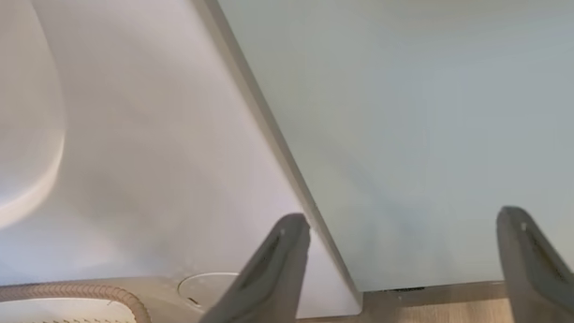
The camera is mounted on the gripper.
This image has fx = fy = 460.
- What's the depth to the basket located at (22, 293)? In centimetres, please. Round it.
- 48 cm
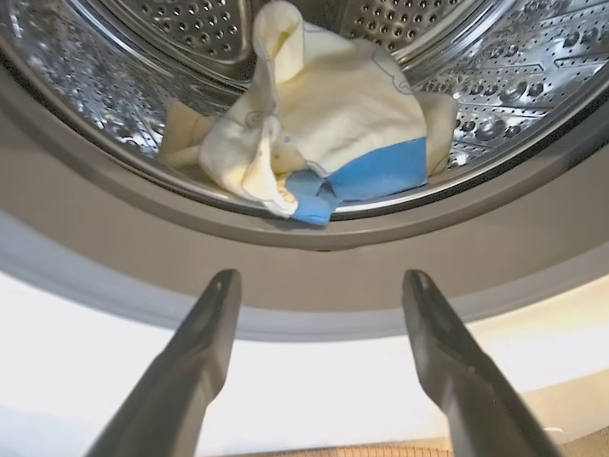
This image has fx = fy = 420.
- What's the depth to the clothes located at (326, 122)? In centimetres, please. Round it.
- 25 cm
